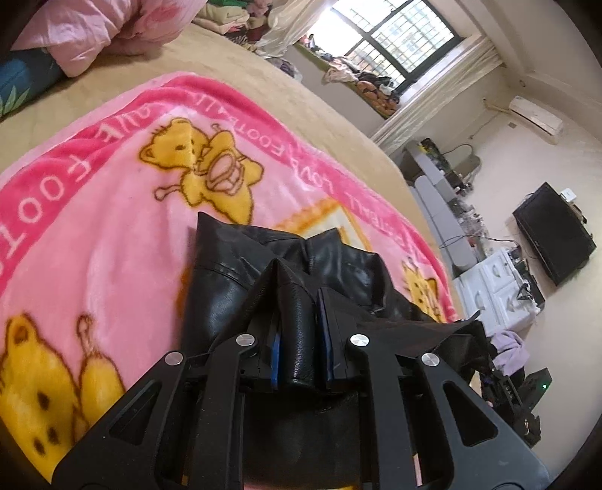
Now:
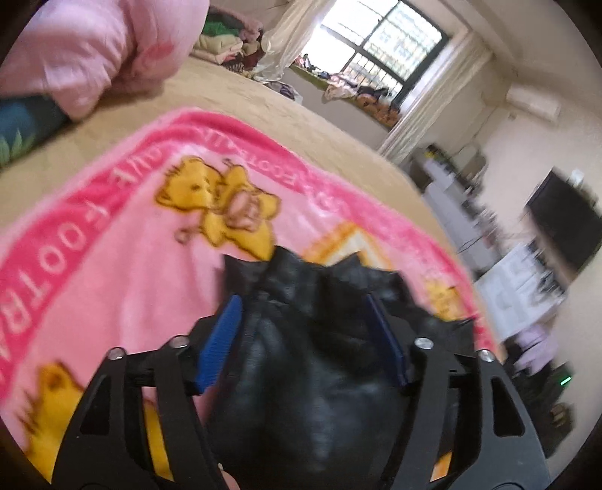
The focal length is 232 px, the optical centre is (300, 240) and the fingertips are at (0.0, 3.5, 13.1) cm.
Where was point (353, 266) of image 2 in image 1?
[331, 241]
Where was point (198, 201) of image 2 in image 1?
[181, 161]
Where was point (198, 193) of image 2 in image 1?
[181, 153]
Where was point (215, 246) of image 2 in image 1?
[191, 206]
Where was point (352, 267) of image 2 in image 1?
[330, 242]
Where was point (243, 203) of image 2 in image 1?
[226, 167]
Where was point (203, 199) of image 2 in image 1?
[186, 159]
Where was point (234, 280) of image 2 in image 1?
[206, 241]
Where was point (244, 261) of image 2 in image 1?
[221, 222]
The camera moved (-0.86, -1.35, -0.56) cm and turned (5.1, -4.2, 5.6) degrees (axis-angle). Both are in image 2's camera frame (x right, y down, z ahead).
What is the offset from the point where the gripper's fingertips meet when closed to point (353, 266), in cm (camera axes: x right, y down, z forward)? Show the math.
In image 1: (331, 241)
Lens distortion: small
Corrected for the turn = (331, 241) rotated by (-5.1, 4.2, -5.6) degrees = (350, 258)
Parallax in y = 258 - 266 = -8 px, too small to triangulate
Depth by eye ~ 33.8 cm
Right of the camera ~ 7.9 cm
Down from the camera ~ 4.0 cm
From the fingertips = (right, down, depth) - fingertips = (7.9, 4.0, 33.8) - (0.0, 3.5, 13.1) = (7.9, 0.5, 20.7) cm
Would the fingertips close on that exact spot? no
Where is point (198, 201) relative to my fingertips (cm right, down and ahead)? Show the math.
In image 1: (181, 161)
Lens distortion: too large to triangulate
Depth by eye ~ 29.4 cm
Right of the camera ~ -14.0 cm
Down from the camera ~ -5.2 cm
From the fingertips = (right, down, depth) - fingertips = (-14.0, -5.2, 29.4) - (0.0, 3.5, 13.1) = (-14.0, -8.7, 16.3) cm
Would the fingertips close on that exact spot? no
